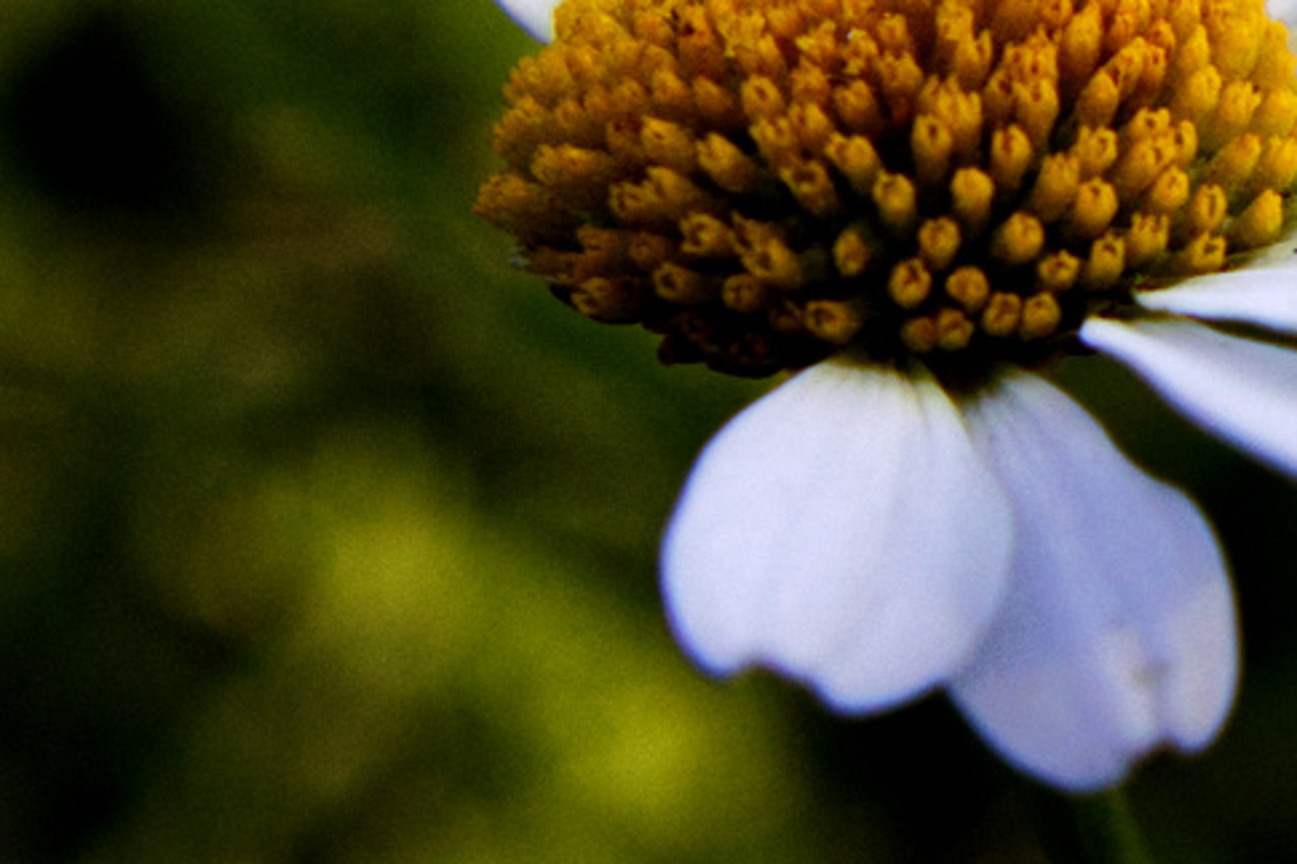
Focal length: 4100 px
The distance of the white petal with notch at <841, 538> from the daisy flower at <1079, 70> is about 1.6 cm.
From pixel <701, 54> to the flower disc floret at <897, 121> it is 0.4 cm.
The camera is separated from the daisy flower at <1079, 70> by 8.4 cm.
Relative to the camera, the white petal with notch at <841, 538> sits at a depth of 7.2 cm.
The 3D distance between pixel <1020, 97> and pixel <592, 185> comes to 0.9 cm.
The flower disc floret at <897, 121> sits 8.3 cm from the camera.
